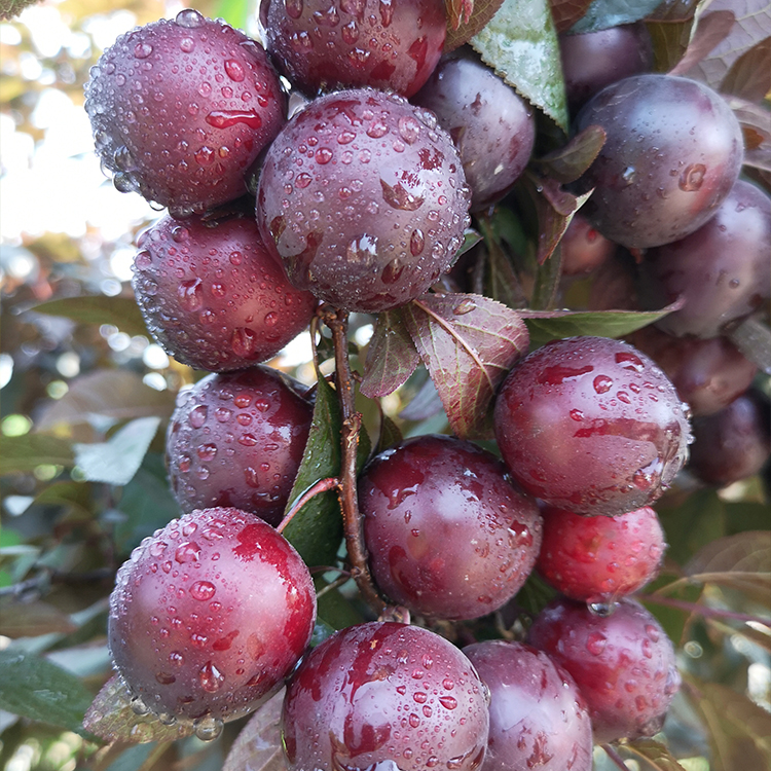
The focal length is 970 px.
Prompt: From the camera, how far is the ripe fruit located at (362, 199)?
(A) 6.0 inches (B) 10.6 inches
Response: A

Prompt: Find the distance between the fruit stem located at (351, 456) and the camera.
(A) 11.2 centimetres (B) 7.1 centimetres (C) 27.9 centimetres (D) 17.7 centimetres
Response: D

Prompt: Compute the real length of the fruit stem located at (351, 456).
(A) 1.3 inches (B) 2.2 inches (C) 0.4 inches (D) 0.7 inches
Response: B

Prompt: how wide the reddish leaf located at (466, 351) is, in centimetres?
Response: 2.5 centimetres

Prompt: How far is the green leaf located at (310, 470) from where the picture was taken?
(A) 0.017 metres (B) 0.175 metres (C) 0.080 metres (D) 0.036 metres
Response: B

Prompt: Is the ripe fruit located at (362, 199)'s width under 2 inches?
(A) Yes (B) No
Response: A

